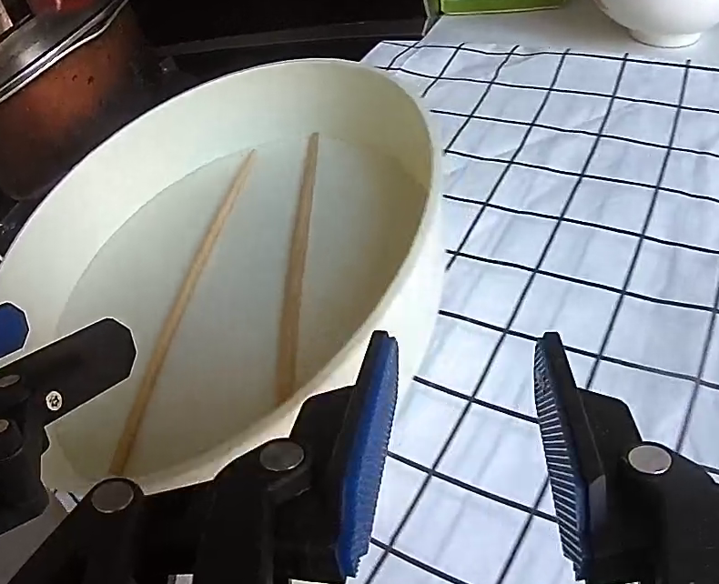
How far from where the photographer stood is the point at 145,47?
0.410 meters

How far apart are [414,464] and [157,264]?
0.209 meters

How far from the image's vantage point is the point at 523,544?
197 millimetres

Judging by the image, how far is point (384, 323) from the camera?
190 millimetres

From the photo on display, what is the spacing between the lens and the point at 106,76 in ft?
1.205

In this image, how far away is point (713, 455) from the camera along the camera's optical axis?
187mm

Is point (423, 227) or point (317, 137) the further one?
point (317, 137)

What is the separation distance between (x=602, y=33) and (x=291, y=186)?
29.6 cm

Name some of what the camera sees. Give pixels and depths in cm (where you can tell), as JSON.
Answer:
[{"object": "wide cream basin", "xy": [411, 240]}, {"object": "brown lidded pot", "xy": [52, 77], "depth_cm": 33.4}]

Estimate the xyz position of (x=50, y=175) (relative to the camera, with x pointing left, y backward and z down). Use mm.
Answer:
(241, -377, -79)

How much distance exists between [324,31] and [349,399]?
1.776 ft

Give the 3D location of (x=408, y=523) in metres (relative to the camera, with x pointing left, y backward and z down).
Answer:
(-0.017, -0.220, 0.097)

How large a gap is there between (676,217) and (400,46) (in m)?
0.290

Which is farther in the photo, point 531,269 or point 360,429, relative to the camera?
point 531,269

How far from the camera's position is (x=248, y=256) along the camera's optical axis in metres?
0.321

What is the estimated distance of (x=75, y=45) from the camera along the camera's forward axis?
13.07 inches

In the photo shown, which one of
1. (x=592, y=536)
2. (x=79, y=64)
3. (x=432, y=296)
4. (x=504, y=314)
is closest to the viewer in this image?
(x=592, y=536)

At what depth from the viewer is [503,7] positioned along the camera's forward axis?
471 mm
